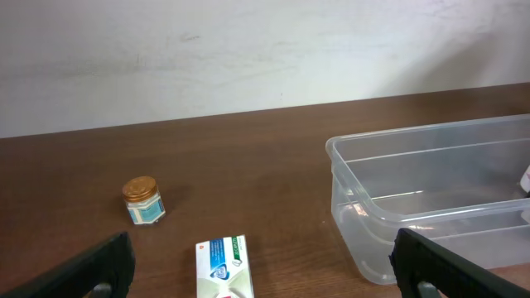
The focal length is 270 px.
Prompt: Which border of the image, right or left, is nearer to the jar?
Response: left

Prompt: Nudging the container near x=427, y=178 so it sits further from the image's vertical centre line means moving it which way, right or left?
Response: right

